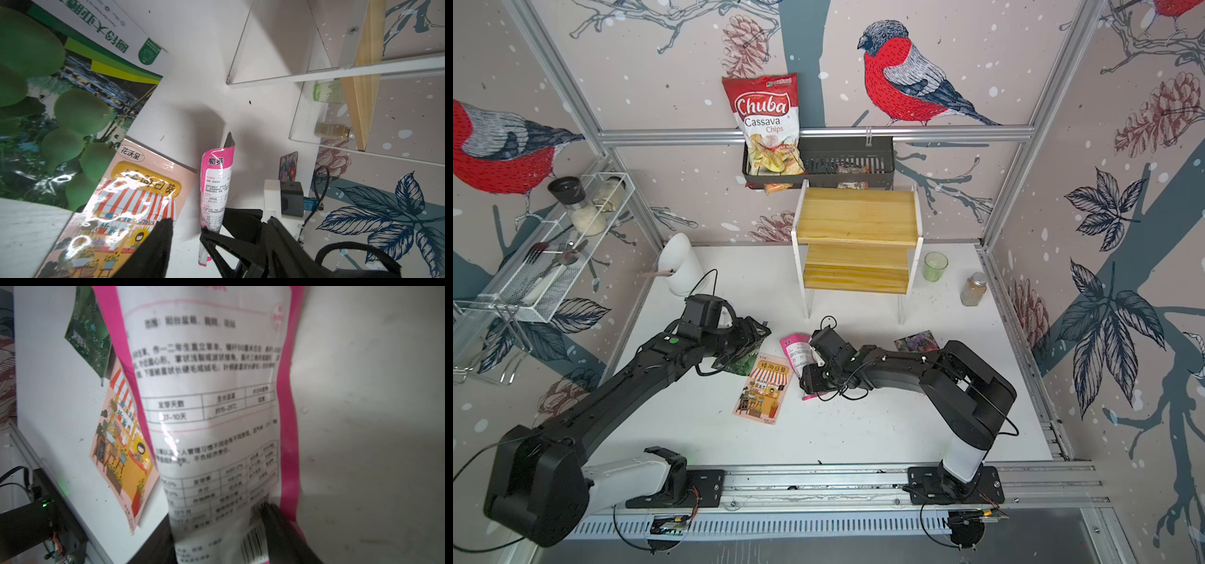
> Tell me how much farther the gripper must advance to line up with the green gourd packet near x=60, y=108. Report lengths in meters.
Around 0.065 meters.
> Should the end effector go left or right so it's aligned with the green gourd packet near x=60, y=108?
Left.
